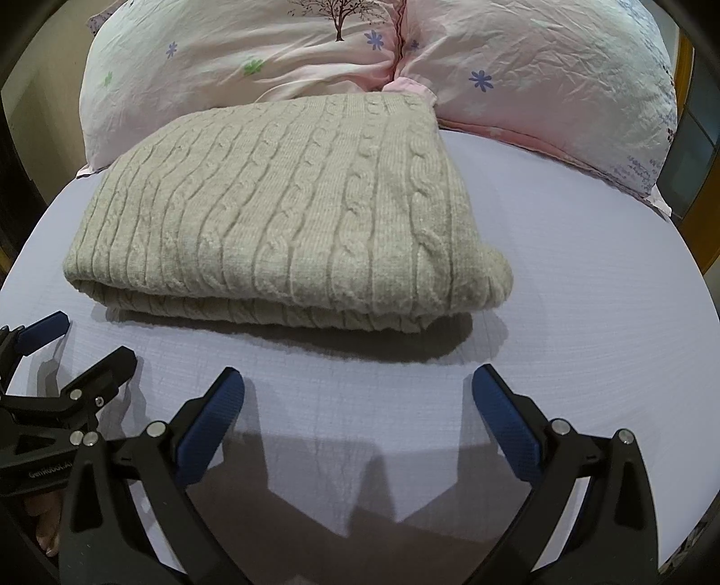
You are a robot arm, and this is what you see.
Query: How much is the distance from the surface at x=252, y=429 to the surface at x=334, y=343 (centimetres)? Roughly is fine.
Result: 5
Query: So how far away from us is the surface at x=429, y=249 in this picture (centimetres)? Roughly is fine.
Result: 9
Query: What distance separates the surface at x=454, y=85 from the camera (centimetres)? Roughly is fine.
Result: 21
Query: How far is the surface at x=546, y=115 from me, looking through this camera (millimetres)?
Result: 205
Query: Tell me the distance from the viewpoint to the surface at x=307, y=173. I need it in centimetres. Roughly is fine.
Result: 11
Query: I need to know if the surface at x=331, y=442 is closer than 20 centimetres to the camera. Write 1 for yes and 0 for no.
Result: 1
